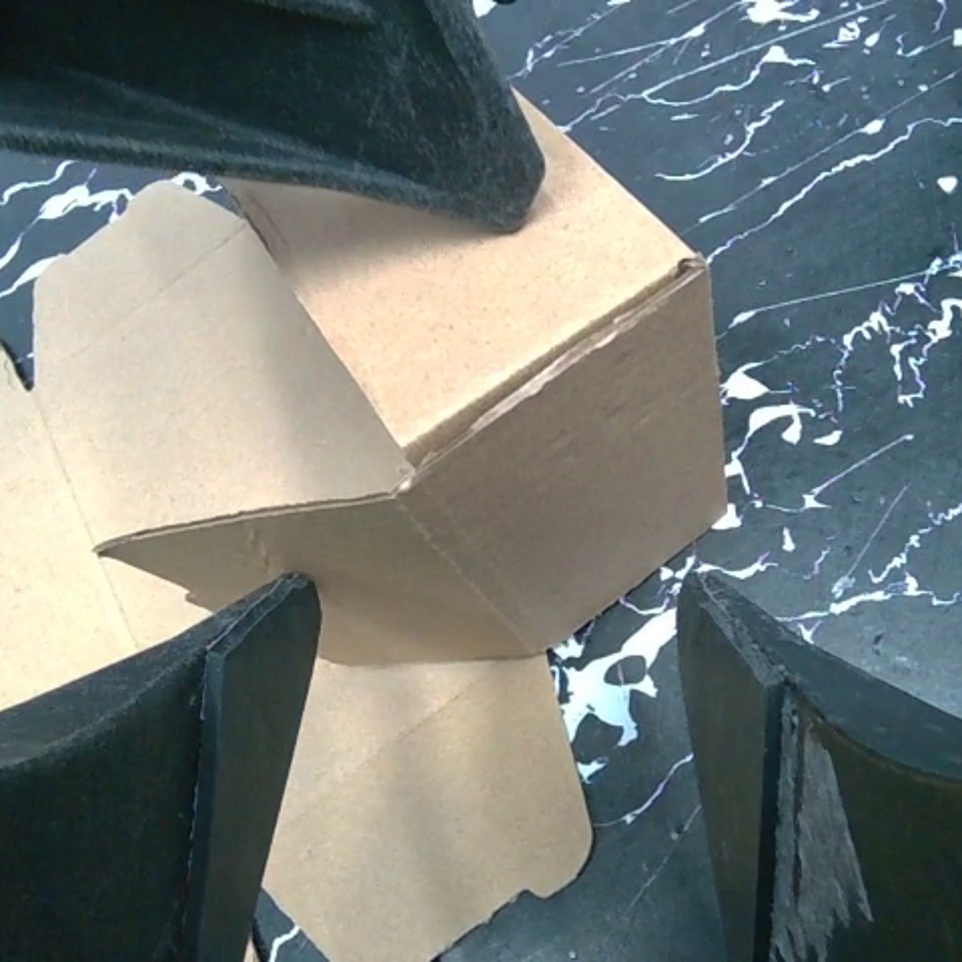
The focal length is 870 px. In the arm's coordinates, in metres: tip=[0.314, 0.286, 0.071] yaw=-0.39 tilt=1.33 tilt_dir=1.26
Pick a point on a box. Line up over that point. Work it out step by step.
Box: pixel (377, 399)
Spot straight below the gripper: (491, 592)
Offset right in the picture ≈ -0.003 m
Offset up in the picture ≈ 0.016 m
Picture right, in the arm's axes = (cos(yaw), sin(yaw)) = (cos(-0.39), sin(-0.39)) = (0.925, -0.380)
Picture up, in the arm's axes = (-sin(yaw), cos(yaw)) = (0.380, 0.925)
Move = offset right * picture right + offset up * picture up = -0.003 * (0.925, -0.380) + 0.016 * (0.380, 0.925) = (0.003, 0.016) m
Goal = tip + move = (0.314, 0.286) + (0.003, 0.016) = (0.317, 0.302) m
Distance to move = sqrt(0.003^2 + 0.016^2) = 0.016 m
Already lined up (within 0.02 m)? 0.016 < 0.02, so yes
